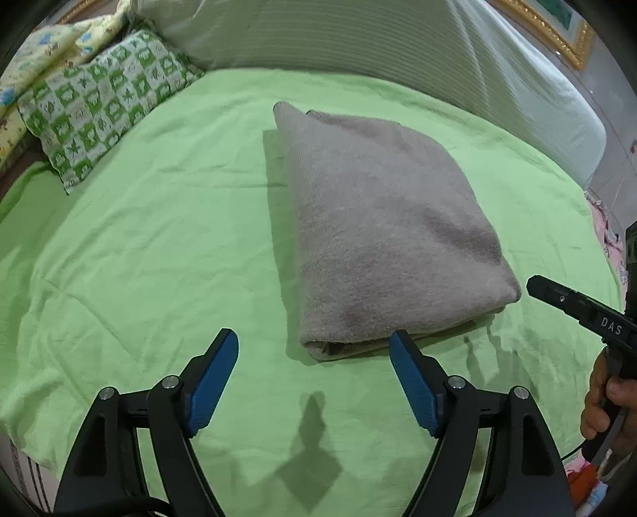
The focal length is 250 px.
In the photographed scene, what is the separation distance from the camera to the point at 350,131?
283 mm

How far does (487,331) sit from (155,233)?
371mm

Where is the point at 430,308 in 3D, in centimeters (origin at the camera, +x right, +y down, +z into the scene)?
(8.8, 3.3, 17.0)

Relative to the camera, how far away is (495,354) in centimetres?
19.5

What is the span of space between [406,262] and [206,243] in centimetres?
18.4

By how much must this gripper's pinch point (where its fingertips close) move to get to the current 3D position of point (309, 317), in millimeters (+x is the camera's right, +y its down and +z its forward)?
(-4, 3, 41)

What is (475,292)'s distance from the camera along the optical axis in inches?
7.18

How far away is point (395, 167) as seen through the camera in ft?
0.735

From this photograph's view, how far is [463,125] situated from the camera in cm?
38.4

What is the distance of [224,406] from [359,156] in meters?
0.258

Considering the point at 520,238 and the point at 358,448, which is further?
the point at 520,238

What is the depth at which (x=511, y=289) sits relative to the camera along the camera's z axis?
0.200 m

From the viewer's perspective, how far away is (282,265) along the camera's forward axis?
8.83 inches

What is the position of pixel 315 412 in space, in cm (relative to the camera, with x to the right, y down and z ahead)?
(0.0, 11.6, 16.7)

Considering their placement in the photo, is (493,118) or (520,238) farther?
(493,118)

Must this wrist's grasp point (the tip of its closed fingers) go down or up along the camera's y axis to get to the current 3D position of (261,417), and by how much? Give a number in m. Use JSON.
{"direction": "down", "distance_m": 0.084}

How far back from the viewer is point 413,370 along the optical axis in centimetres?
8.4

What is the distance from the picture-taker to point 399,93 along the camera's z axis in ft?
1.205

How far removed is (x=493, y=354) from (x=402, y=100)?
447 mm

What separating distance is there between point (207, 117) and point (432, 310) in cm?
40.7

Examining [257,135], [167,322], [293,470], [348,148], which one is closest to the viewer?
[293,470]

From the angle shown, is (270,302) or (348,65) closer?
(270,302)

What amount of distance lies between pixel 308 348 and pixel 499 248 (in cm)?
21.1

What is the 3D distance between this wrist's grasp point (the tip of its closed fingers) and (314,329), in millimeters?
38

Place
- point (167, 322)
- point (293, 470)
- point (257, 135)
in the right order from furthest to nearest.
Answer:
1. point (257, 135)
2. point (167, 322)
3. point (293, 470)

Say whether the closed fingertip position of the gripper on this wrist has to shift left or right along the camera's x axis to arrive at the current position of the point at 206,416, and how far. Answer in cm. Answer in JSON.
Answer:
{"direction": "left", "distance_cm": 3.9}

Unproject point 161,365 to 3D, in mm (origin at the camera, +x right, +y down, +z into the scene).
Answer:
(-131, 86, 166)
